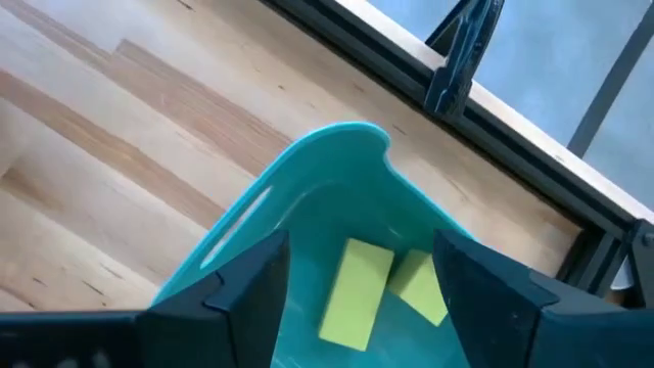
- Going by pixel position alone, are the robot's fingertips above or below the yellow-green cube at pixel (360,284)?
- above
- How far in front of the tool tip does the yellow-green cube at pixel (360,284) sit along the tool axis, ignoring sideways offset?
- 6.8cm
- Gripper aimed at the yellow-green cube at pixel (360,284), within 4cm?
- no
